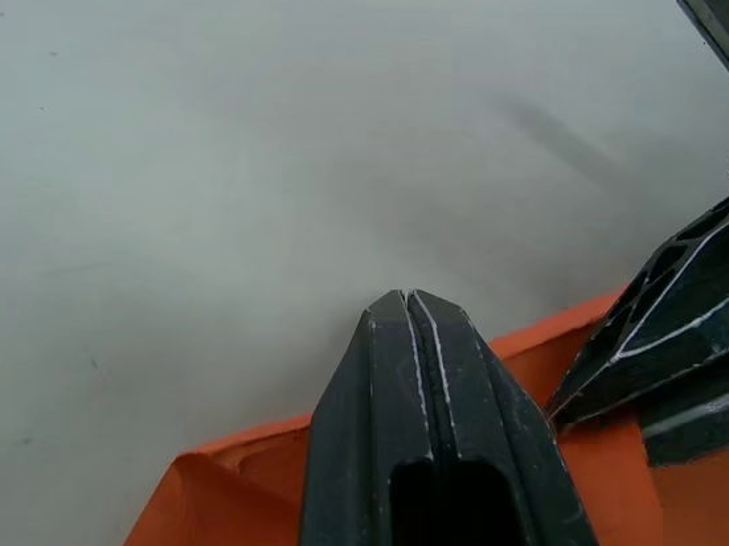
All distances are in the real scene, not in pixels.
Query: I want to know how far the point at <45, 270> is from the point at <716, 280>.
Result: 12.6 cm
Query: For the point at <619, 497> and the point at <45, 270>, whose distance to the camera is larger?
Result: The point at <45, 270>
Query: Is it the case that the point at <409, 187> is closer to the camera than the point at <716, 280>?
Result: No
Query: What depth does the camera see the point at <466, 206> at?
Result: 12.9 cm
Query: how far the point at <619, 497> from the point at <717, 353>
Result: 2.7 cm
Query: what is distance of the point at <462, 356> to the camera
Result: 7.1 cm
